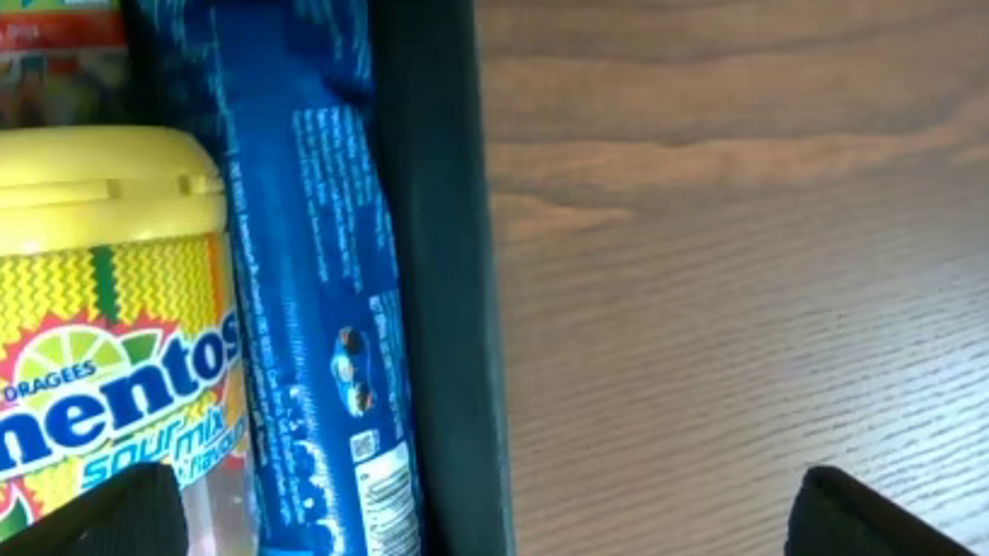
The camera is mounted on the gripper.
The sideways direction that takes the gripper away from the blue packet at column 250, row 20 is right.
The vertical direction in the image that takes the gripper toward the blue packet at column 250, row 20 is up.
